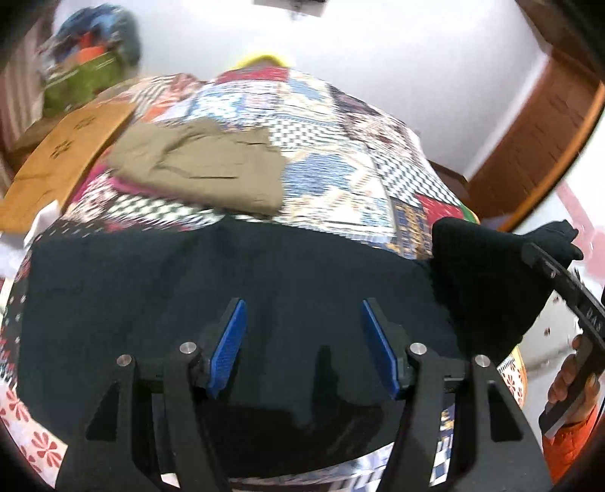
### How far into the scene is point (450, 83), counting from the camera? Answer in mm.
1173 millimeters

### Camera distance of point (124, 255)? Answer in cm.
16.8 centimeters

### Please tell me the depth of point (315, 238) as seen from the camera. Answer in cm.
24.1 centimeters

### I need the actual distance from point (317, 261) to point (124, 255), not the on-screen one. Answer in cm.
18.8 centimeters

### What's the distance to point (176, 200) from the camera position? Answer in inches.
11.3 inches

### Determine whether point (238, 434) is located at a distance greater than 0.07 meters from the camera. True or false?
True

